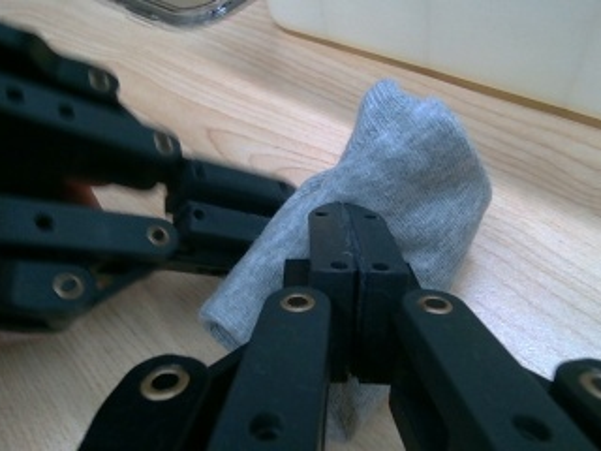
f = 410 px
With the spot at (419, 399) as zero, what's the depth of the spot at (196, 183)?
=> about 4.0 centimetres
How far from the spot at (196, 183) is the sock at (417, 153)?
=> about 5.7 centimetres
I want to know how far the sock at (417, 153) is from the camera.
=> about 8.5 centimetres
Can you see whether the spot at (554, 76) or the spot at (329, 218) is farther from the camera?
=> the spot at (554, 76)
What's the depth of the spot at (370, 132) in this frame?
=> about 9.0 centimetres
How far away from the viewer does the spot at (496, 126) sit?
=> about 15.6 centimetres
